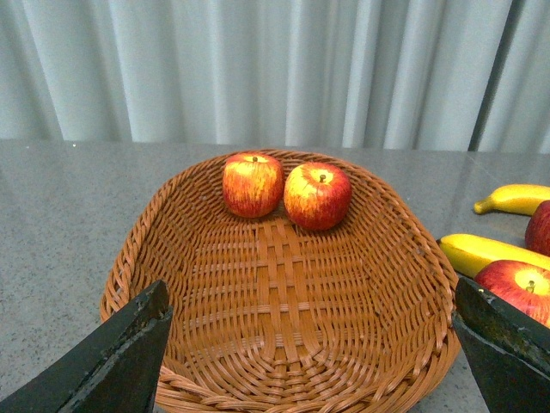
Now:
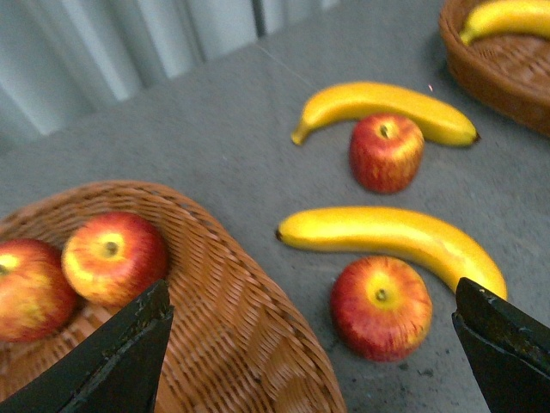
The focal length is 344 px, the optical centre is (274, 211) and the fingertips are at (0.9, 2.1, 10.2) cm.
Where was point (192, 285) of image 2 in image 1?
[352, 243]
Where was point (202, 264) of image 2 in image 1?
[370, 225]
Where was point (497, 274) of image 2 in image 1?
out of view
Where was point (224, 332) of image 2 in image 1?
[363, 277]
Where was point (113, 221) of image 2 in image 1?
[330, 167]
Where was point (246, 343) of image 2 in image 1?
[379, 285]
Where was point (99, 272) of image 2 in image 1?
[311, 183]
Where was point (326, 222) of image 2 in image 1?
[487, 244]
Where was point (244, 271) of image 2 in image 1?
[410, 226]
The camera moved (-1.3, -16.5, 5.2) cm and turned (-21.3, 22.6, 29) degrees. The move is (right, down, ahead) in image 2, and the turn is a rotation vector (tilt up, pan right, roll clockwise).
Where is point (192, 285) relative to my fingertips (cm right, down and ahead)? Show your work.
Same point in image 1: (352, 243)
Lens distortion: small
With the camera's turn undone = (352, 243) rotated by (21.3, -22.6, -29) degrees = (191, 108)
Parallax in y = 108 - 285 = -177 px
Pixels from centre = 108 - 211 = -103 px
Depth = (focal length · move down - pixels from centre · move ahead) / parallax = (344 · (-16.5) - (-103) · 5.2) / (-177) = (-5676 - (-535.6)) / (-177) = -5140.4 / (-177) = 29.0 cm
Right of the camera = (x - centre x) · depth / focal length = (192 - 274) · 29.0 / 344 = -6.9 cm
Down from the camera = (y - centre y) · depth / focal length = (285 - 211) · 29.0 / 344 = 6.2 cm
Offset = (right, down, depth) - fingertips = (-6.9, 6.2, 29.0) - (0.9, 2.1, 10.2) = (-7.8, 4.1, 18.8) cm
Between the fingers? no
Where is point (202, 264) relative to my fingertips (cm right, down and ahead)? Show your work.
Same point in image 1: (370, 225)
Lens distortion: small
With the camera's turn undone = (370, 225) rotated by (21.3, -22.6, -29) degrees = (199, 82)
Parallax in y = 82 - 264 = -182 px
Pixels from centre = 82 - 211 = -129 px
Depth = (focal length · move down - pixels from centre · move ahead) / parallax = (344 · (-16.5) - (-129) · 5.2) / (-182) = (-5676 - (-670.8)) / (-182) = -5005.2 / (-182) = 27.5 cm
Right of the camera = (x - centre x) · depth / focal length = (202 - 274) · 27.5 / 344 = -5.8 cm
Down from the camera = (y - centre y) · depth / focal length = (264 - 211) · 27.5 / 344 = 4.2 cm
Offset = (right, down, depth) - fingertips = (-5.8, 4.2, 27.5) - (0.9, 2.1, 10.2) = (-6.7, 2.1, 17.3) cm
Between the fingers? no
